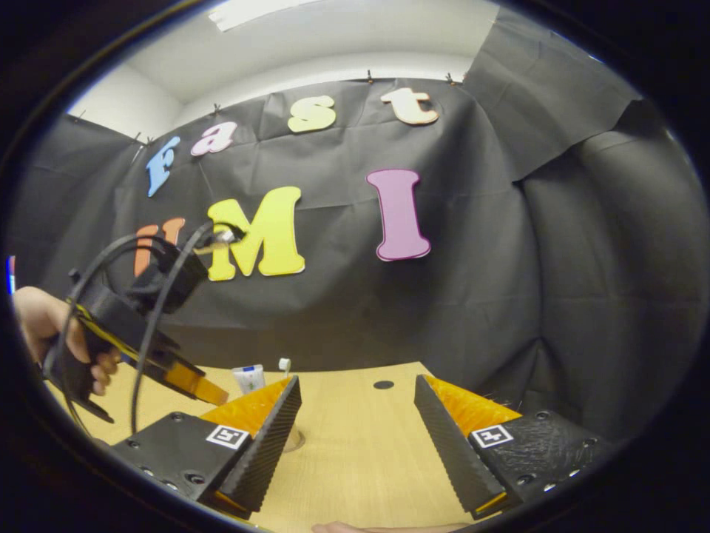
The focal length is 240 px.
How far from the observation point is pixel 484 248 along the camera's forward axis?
64.2 cm

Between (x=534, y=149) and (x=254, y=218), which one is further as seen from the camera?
(x=254, y=218)

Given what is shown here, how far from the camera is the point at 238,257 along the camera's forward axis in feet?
2.375

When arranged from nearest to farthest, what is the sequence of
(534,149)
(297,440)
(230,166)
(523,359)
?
(297,440), (534,149), (523,359), (230,166)

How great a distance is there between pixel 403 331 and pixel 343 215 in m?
0.436

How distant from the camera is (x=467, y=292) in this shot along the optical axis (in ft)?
2.121

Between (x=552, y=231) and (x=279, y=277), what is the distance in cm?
83.7

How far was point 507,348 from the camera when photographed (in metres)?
0.596

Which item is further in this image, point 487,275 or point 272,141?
point 272,141

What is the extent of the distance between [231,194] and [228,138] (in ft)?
1.287

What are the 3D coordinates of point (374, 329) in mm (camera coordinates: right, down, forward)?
(58, 213, 676)

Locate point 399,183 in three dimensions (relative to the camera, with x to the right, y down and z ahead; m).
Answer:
(0.136, -0.291, 0.678)

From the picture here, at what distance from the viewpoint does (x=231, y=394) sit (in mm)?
481

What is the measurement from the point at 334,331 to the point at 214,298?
16.84 inches

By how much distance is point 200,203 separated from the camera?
0.776 metres

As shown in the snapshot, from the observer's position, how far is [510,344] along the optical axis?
0.594m

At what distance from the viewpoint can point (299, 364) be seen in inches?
26.54

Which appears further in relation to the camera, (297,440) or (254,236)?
(254,236)

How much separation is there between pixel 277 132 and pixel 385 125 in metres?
0.449

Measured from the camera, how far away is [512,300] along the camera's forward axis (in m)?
0.608

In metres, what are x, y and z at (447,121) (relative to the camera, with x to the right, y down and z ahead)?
(0.350, -0.633, 0.695)

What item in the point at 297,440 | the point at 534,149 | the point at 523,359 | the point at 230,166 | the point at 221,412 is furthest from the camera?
the point at 230,166

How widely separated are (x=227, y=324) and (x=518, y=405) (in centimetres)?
108.3
